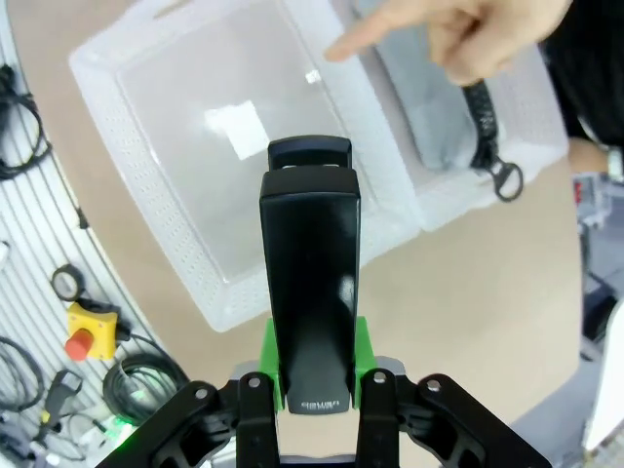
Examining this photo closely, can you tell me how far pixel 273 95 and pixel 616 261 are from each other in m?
2.315

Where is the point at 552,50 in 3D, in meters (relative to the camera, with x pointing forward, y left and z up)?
(0.412, -0.381, 0.304)

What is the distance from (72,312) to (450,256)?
21.29 inches

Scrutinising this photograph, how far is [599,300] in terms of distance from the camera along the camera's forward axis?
1.204m

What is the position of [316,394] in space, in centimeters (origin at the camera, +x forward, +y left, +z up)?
(12.5, -0.1, -5.8)

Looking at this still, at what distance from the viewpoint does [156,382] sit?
0.532 m

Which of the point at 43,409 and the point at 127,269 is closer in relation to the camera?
the point at 127,269

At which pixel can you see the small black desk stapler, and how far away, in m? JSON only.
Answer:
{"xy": [309, 284], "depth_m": 0.105}

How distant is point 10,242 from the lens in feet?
1.457

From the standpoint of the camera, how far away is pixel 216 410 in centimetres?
9.7

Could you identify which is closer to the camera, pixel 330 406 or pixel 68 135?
pixel 330 406

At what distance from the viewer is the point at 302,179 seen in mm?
99

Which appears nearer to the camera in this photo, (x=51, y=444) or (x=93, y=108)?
(x=93, y=108)

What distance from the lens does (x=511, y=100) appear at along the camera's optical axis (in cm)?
36.4

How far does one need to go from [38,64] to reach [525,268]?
2.219ft

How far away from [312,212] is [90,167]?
33.5cm

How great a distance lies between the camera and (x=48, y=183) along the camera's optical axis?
436 millimetres

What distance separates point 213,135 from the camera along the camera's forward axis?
334mm
